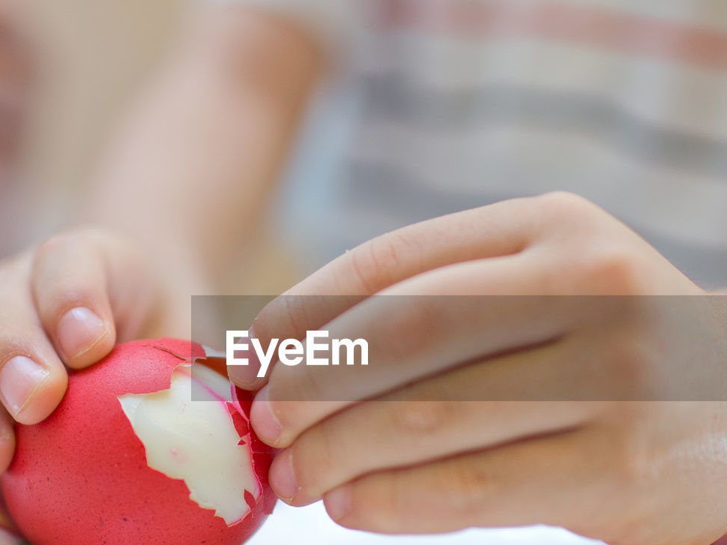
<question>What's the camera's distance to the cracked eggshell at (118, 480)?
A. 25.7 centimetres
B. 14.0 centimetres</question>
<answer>A</answer>
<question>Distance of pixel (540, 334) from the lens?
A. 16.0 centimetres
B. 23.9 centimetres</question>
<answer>B</answer>
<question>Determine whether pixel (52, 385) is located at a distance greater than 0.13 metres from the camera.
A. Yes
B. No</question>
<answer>A</answer>
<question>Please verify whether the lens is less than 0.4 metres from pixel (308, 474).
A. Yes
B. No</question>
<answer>A</answer>
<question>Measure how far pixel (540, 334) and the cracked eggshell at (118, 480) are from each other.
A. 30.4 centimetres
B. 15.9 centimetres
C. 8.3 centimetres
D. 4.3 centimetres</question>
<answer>C</answer>
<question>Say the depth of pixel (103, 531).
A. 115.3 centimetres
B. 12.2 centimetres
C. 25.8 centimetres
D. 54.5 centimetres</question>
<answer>C</answer>
